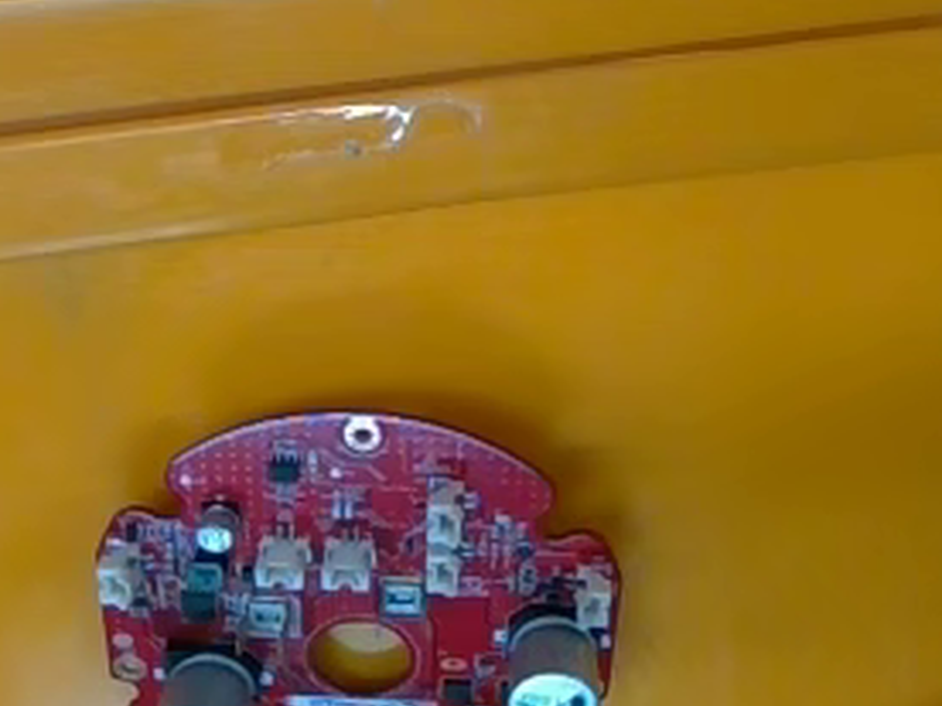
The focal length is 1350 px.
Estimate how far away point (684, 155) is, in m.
0.16
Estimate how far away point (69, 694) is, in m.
0.25
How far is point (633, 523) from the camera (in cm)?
24.8
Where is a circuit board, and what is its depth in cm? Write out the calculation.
Pixel: (267, 550)
Edge pixels: (104, 605), (616, 605)
Size in the image = 616 − 104 = 512 px
True size ≈ 8.9 cm
Distance = focal length × true size ÷ size in the image = 1350 × 8.9 ÷ 512 = 23.5 cm
